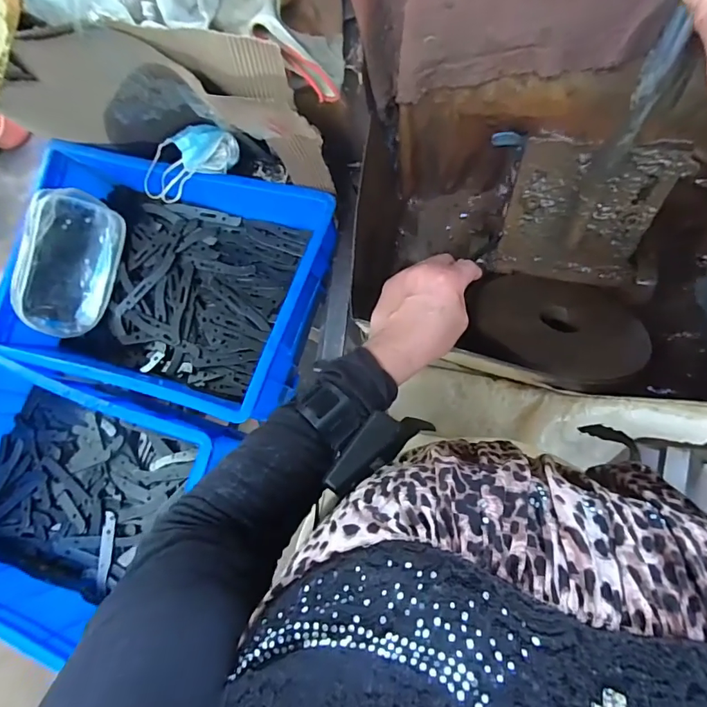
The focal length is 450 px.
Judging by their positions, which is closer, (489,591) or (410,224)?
(489,591)

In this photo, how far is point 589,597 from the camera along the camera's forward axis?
0.590ft

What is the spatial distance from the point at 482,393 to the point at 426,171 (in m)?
0.287

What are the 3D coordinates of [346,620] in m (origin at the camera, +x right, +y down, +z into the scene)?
(-0.003, 0.108, 0.184)

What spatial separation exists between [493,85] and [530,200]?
137 mm

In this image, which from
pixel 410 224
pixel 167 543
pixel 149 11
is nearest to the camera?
pixel 167 543

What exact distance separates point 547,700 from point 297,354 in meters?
0.512

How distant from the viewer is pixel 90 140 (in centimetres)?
60.5

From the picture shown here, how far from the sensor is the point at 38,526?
662 millimetres

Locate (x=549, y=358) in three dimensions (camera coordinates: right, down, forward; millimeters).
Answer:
(201, 5, 455)

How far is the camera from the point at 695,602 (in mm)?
181

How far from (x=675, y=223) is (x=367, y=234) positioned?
36.9 centimetres

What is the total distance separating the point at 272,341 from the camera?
0.537 meters

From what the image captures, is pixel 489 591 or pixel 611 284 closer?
pixel 489 591

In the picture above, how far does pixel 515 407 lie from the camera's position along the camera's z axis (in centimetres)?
52.7

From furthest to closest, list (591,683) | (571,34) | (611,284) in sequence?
(611,284)
(571,34)
(591,683)

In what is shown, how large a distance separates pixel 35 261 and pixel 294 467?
0.517 metres

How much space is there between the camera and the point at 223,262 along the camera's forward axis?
2.216ft

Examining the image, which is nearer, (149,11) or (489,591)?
(489,591)

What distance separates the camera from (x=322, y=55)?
0.417 meters

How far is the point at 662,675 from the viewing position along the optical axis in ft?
0.538

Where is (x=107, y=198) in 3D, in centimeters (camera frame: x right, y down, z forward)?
(-38.0, -24.0, 70.9)

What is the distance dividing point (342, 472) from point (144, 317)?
1.562ft
